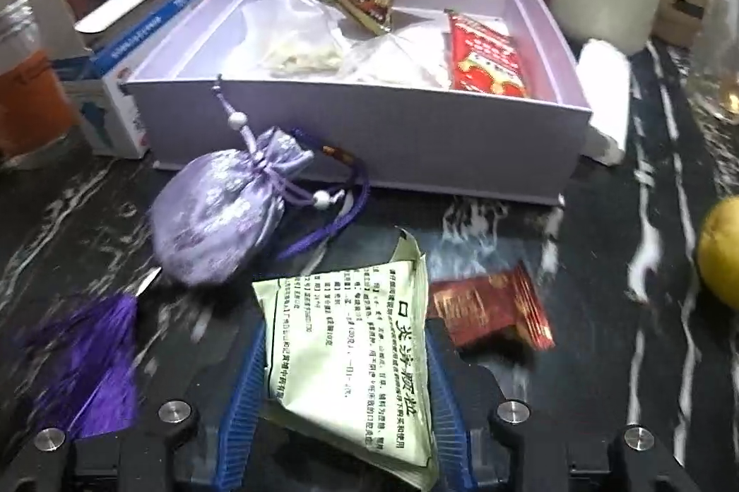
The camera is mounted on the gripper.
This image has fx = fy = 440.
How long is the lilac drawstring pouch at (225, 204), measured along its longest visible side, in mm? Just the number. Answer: 77
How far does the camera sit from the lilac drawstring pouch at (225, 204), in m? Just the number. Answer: 0.17
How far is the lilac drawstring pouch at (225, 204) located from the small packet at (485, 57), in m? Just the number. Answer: 0.19
